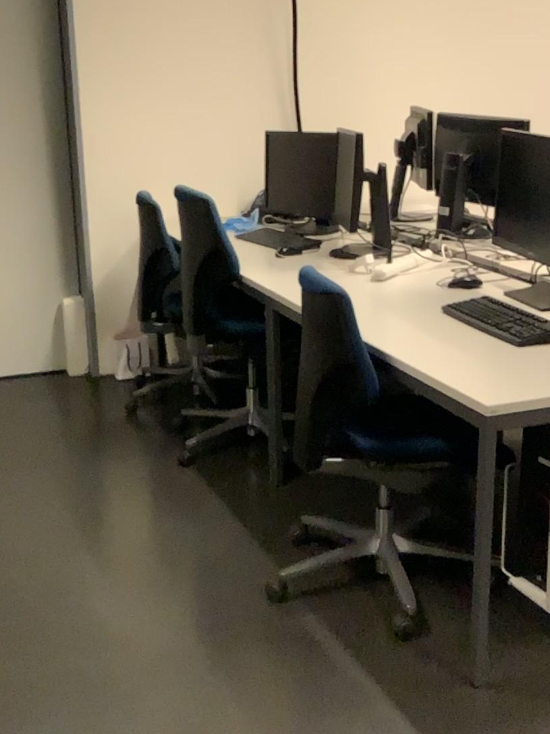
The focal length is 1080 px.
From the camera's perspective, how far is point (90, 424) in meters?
4.58

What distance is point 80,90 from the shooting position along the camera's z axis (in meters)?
4.85

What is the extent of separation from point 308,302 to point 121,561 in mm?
1063

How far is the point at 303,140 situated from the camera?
15.2 feet

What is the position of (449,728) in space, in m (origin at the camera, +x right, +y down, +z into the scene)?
(0.40, 0.83, 2.50)

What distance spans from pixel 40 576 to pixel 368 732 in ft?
3.97

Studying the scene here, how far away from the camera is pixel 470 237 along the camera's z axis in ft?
14.4

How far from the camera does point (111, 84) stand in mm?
4911

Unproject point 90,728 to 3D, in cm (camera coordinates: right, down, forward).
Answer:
(-43, 84, 250)

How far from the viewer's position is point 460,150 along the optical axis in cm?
457

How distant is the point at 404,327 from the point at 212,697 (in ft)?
3.79

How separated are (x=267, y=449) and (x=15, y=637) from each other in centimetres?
146

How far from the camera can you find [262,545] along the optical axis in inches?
136

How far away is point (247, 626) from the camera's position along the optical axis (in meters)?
2.96

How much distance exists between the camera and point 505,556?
2674mm

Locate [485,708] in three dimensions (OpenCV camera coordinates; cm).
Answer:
(50, 80, 257)
